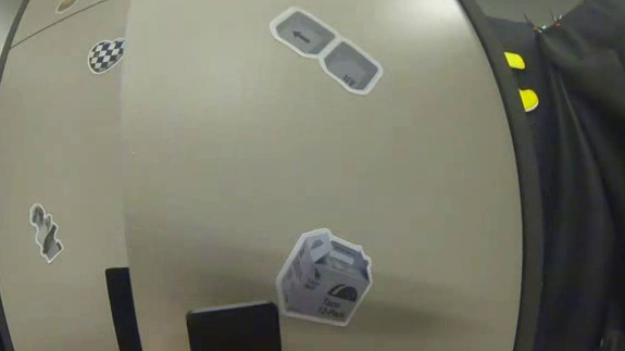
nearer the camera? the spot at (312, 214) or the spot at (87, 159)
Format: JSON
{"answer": "spot at (312, 214)"}
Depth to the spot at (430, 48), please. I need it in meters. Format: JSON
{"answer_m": 0.229}
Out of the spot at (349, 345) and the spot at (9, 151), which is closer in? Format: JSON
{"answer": "spot at (349, 345)"}
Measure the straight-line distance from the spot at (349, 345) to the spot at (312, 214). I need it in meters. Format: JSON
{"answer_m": 0.083}
